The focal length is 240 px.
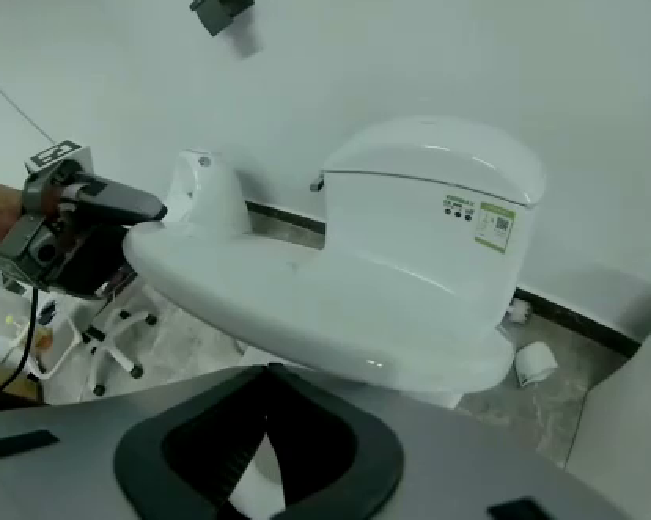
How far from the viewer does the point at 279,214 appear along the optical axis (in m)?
1.364

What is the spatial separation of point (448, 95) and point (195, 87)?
1092 millimetres

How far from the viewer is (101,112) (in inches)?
34.67

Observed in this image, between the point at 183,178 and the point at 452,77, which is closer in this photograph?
the point at 452,77

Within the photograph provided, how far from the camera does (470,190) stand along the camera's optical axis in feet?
1.057

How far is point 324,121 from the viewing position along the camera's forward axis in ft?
2.355

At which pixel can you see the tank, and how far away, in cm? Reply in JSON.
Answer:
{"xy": [433, 183], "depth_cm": 35.3}

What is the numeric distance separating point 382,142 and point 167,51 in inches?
48.05

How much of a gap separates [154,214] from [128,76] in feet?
5.540

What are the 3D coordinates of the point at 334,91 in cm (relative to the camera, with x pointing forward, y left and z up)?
(61.5, -4.5, 48.8)

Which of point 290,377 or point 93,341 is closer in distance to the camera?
point 290,377

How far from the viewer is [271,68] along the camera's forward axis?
0.641m

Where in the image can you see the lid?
[315, 292]

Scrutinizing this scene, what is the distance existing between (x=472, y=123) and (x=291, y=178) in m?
0.815

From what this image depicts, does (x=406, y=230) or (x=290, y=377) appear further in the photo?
(x=406, y=230)

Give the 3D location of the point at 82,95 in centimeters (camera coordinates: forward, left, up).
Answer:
(74.4, 135.9, 99.7)

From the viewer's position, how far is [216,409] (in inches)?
2.57

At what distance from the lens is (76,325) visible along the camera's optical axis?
631 millimetres

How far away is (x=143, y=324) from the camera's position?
1084 millimetres
